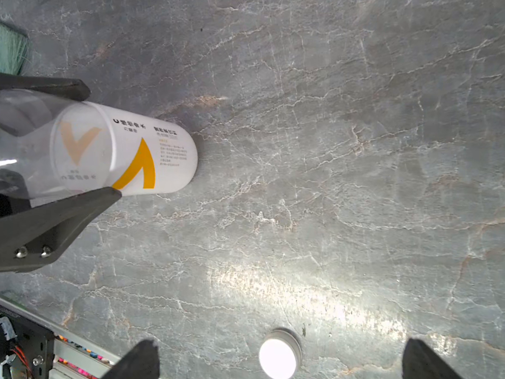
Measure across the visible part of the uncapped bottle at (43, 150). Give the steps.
Physical span ≈ 5.9 cm
Edge pixels: (39, 198), (48, 94)
Apparent span = sqrt((48 - 39)^2 + (198 - 94)^2) = 104 px
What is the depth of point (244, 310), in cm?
28.8
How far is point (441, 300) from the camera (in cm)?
22.4
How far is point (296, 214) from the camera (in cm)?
26.4
